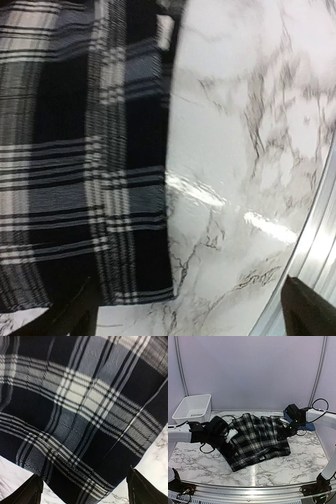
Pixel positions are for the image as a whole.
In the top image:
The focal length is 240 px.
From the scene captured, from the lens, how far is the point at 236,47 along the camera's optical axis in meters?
0.179

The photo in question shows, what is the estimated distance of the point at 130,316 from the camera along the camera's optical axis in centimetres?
15.8

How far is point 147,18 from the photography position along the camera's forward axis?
0.555 feet

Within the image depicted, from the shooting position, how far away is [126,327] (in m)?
0.157

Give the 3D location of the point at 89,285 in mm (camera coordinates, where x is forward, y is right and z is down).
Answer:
(90, -35, 51)

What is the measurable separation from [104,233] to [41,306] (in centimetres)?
8.6

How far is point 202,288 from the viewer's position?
0.542 ft

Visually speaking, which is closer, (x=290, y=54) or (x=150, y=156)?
(x=150, y=156)

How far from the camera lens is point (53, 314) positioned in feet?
0.210

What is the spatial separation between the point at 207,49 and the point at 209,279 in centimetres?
18.4

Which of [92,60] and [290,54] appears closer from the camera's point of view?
[92,60]

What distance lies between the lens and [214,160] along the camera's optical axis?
17.1 cm

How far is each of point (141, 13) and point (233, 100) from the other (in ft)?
0.350

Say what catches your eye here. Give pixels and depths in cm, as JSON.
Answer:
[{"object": "plaid hem", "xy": [50, 175], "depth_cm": 15.5}]

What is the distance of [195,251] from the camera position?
166 mm

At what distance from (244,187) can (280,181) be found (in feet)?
0.109

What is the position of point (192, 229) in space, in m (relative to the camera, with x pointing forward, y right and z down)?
(0.167, 0.017, 0.044)

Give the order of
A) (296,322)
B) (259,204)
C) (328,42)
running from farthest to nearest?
(328,42) → (259,204) → (296,322)
